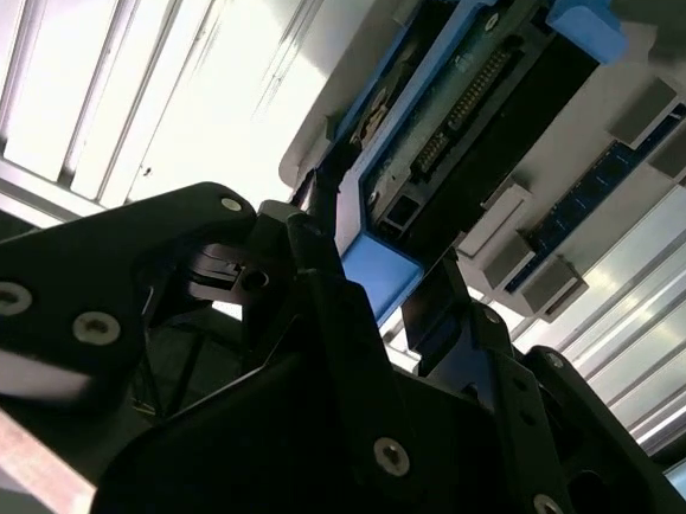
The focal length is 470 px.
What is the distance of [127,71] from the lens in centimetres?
25.5

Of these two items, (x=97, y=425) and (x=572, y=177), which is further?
(x=572, y=177)

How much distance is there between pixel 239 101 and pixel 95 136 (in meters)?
0.089

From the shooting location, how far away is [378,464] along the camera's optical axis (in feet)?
0.202

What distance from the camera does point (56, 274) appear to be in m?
0.069

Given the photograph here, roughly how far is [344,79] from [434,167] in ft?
0.500

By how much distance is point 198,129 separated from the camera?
0.271 m

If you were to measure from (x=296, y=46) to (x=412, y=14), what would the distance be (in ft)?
0.214

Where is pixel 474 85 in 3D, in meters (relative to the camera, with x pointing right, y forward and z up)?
(0.032, 0.114, 0.042)

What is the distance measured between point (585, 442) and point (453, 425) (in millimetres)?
33

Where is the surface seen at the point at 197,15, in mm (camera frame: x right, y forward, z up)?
(-75, 241, 125)

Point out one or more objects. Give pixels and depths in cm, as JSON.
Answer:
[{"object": "disk", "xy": [475, 104], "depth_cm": 11.4}]

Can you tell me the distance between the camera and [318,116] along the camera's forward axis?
0.264m

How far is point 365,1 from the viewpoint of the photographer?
237mm

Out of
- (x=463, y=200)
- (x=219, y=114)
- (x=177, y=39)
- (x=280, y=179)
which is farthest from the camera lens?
(x=280, y=179)

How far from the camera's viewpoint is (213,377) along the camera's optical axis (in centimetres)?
137.0

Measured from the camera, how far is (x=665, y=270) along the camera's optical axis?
32.4cm

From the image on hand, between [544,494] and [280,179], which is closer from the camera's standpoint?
[544,494]
